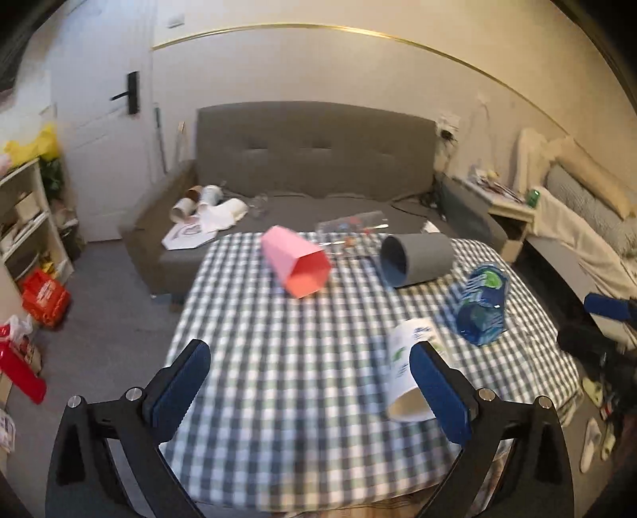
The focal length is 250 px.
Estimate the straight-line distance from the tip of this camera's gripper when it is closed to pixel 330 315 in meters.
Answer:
0.158

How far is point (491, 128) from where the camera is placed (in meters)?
0.976

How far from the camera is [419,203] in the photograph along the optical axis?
1106 mm

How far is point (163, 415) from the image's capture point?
61 mm

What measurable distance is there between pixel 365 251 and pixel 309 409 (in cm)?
23.9

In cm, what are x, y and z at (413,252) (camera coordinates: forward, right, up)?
(28.9, 13.1, 2.6)

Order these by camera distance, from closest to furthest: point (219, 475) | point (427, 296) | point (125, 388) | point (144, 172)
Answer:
point (219, 475), point (427, 296), point (125, 388), point (144, 172)

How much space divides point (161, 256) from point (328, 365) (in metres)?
0.739

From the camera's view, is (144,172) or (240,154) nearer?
(240,154)

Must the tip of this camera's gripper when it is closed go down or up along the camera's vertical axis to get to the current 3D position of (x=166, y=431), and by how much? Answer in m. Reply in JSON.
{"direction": "down", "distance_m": 0.019}

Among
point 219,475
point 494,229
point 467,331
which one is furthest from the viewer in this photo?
point 494,229

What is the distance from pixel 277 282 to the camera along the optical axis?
32.6 cm

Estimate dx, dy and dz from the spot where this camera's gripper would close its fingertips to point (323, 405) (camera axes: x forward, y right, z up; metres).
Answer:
(0.067, 0.012, -0.084)

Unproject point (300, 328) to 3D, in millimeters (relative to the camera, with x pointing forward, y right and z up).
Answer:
(268, -10, -61)

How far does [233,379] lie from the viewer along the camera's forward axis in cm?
21.3

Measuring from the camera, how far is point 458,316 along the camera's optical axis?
0.839ft

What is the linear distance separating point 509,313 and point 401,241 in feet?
0.737

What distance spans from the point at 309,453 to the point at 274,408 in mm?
52

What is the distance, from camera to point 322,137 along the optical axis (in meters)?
0.971

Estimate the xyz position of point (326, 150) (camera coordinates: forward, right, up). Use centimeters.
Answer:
(100.0, 7.4, 54.8)

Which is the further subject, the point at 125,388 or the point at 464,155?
the point at 464,155

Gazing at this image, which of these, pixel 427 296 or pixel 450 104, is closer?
pixel 427 296

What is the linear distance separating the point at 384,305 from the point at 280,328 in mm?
134

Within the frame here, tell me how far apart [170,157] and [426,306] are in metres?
1.331

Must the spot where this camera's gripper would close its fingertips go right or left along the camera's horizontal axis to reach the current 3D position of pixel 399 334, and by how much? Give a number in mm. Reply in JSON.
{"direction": "right", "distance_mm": 84}

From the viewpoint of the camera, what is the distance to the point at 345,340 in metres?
0.259

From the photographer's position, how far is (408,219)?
3.129 ft
